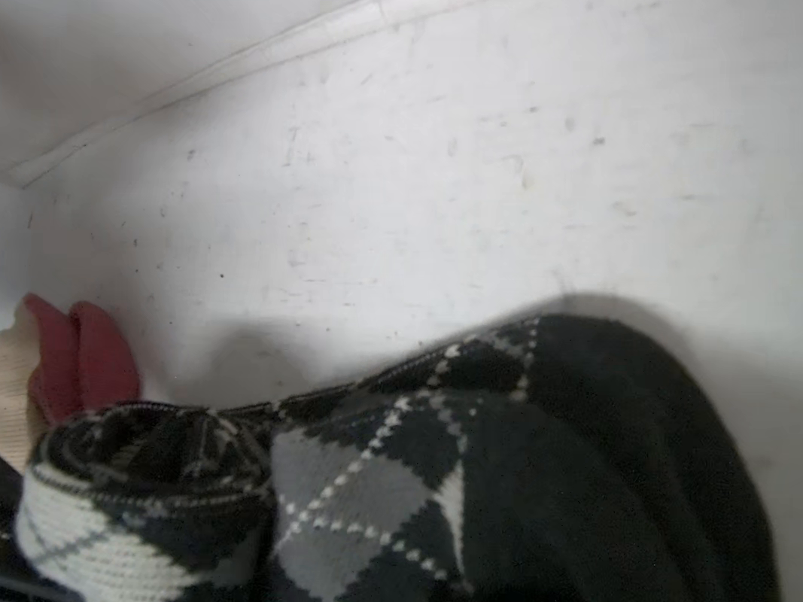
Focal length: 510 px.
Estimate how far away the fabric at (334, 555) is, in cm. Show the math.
Real size ≈ 12.2 cm
Endpoints: (27, 557), (771, 554)
Size in pixels = sqrt((771 - 27)^2 + (557 - 554)^2) = 744 px
Distance from the camera = focal length * real size / size in pixels = 510 * 12.2 / 744 = 8.4 cm
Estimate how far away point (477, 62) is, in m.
0.095
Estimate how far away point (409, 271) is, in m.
0.101
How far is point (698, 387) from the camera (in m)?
0.074
